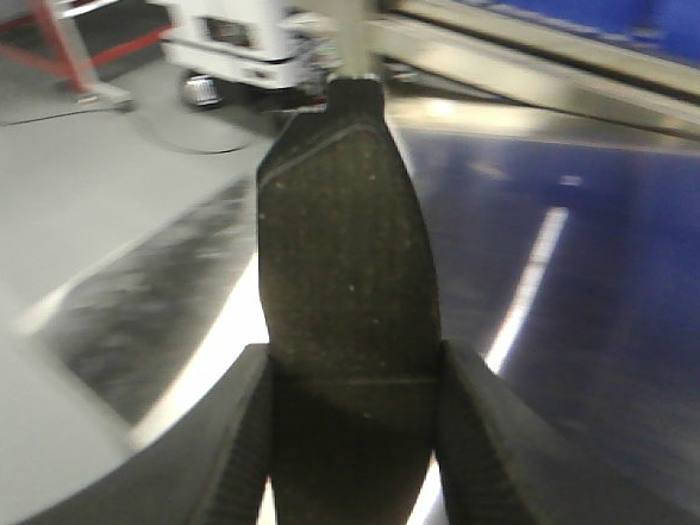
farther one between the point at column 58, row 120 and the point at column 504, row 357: The point at column 58, row 120
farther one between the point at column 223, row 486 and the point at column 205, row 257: The point at column 205, row 257
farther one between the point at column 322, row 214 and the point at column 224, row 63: The point at column 224, row 63
